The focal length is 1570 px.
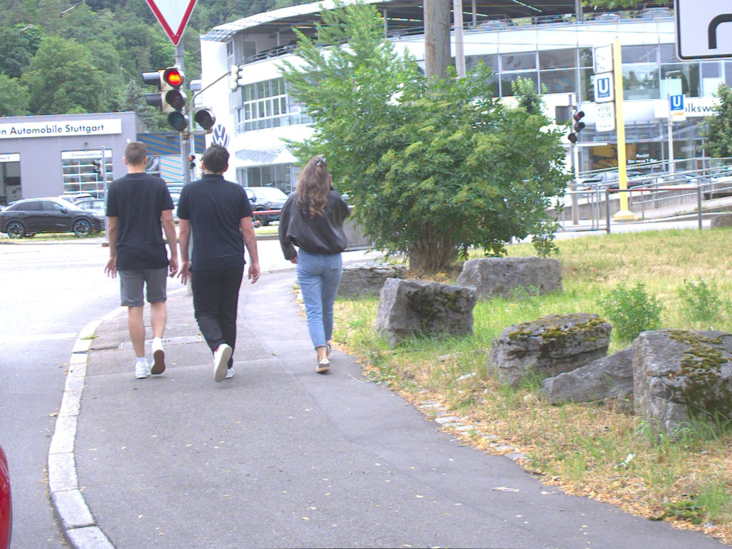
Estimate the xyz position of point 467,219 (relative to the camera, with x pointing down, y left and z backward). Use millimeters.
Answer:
(-667, -1242, -19157)

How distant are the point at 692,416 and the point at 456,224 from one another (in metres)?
11.9

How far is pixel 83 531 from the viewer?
23.6 feet

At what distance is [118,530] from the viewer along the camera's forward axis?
7.20 meters

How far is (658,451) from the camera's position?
8.02 metres

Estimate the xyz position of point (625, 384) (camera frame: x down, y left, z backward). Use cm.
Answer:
(65, -155, -935)

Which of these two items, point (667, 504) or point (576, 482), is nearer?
point (667, 504)

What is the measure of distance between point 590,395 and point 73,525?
3.48m

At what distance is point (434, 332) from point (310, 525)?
17.6ft

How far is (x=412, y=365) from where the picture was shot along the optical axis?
1169cm

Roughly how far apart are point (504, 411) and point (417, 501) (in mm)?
2431

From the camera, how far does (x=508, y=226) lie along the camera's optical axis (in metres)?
20.2

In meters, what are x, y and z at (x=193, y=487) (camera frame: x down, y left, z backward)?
(1.09, 0.89, -8.08)

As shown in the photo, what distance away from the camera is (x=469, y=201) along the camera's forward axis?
744 inches

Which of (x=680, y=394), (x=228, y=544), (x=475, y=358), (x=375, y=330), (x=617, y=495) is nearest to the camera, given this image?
(x=228, y=544)

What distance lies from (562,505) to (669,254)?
15811mm

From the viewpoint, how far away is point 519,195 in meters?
19.2

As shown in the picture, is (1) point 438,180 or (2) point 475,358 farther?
(1) point 438,180

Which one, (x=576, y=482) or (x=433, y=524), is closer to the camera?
(x=433, y=524)

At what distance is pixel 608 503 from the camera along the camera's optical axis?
7260mm

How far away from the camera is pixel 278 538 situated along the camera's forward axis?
6827mm

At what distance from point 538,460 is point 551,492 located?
915mm

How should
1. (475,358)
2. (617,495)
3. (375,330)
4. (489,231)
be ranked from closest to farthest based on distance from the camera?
1. (617,495)
2. (475,358)
3. (375,330)
4. (489,231)
